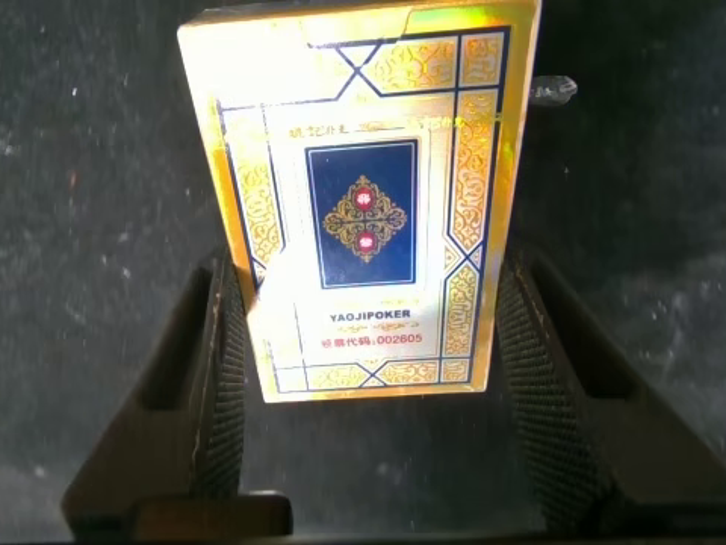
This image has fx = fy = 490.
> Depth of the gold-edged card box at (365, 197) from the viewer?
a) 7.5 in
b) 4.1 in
b)
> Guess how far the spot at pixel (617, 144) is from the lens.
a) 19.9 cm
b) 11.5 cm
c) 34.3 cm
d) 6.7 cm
b)
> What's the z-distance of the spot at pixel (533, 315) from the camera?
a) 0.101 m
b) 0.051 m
a)
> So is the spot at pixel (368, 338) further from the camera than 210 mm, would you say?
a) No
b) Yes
a)
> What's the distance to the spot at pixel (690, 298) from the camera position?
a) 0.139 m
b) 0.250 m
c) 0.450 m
a)
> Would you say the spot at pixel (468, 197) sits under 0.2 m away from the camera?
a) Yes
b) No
a)
